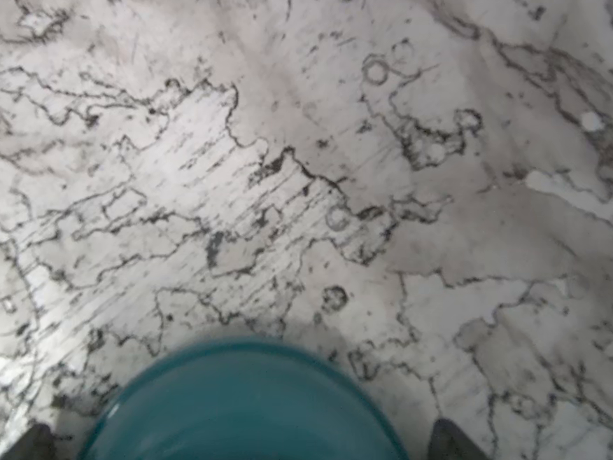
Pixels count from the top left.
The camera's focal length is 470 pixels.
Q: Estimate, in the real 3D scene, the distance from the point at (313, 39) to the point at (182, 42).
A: 1 in
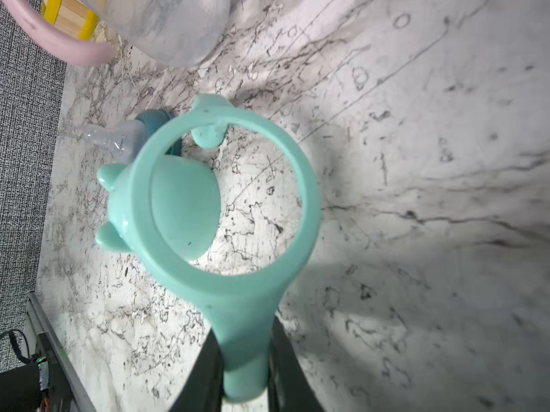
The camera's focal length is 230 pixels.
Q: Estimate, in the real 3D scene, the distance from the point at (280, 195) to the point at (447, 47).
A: 3 in
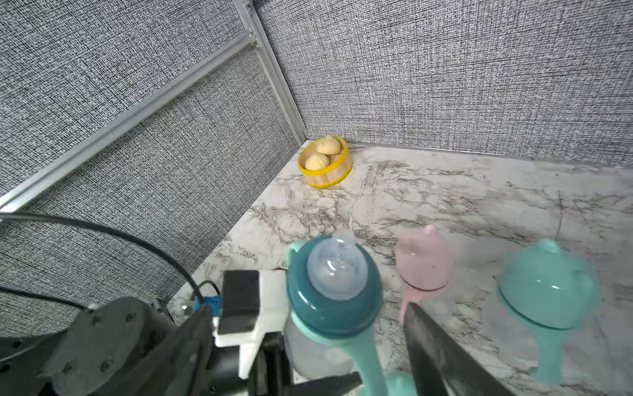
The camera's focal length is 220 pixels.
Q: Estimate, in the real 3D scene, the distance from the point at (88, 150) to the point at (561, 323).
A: 32 in
